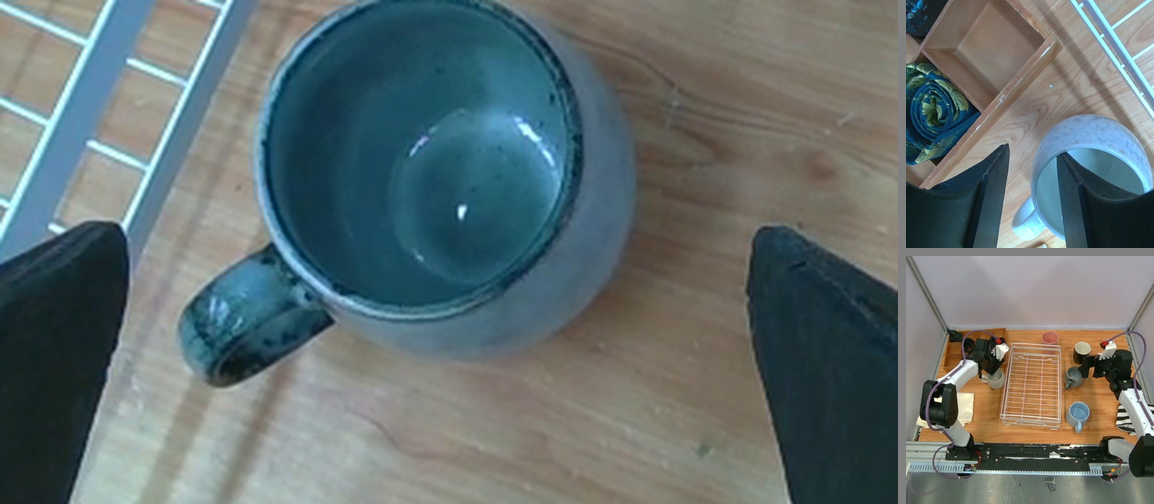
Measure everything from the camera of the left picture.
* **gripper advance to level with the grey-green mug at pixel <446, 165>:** 12 cm
